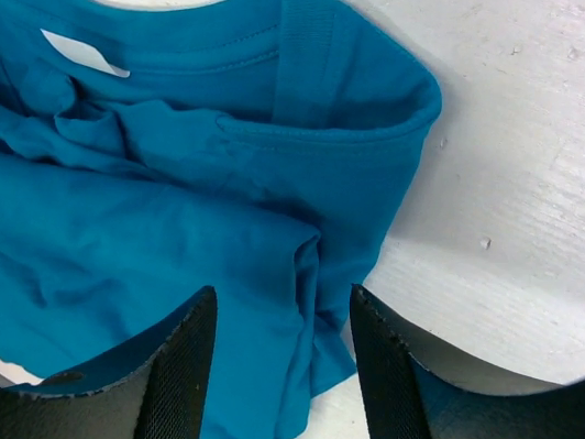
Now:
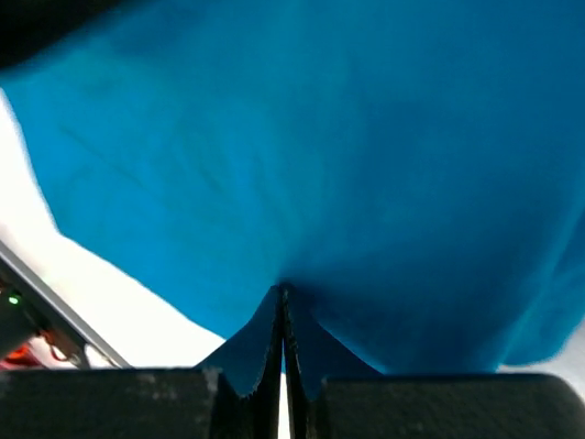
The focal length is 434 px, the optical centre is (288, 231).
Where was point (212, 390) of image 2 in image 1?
on the gripper
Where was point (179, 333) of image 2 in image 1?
hidden
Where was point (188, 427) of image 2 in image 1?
on the gripper
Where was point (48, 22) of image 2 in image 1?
moved
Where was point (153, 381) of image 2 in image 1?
on the gripper
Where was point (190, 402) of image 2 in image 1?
on the gripper
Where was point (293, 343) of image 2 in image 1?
on the gripper
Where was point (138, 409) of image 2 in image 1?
on the gripper
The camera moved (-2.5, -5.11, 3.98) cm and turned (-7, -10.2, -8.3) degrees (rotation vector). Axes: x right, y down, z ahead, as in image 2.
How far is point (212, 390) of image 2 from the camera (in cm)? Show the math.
Match in image 1: it moves with the camera, so can't triangulate
Depth ≈ 3.4 cm
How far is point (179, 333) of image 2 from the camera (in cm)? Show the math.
Match in image 1: hidden, so can't triangulate
Depth ≈ 29.3 cm
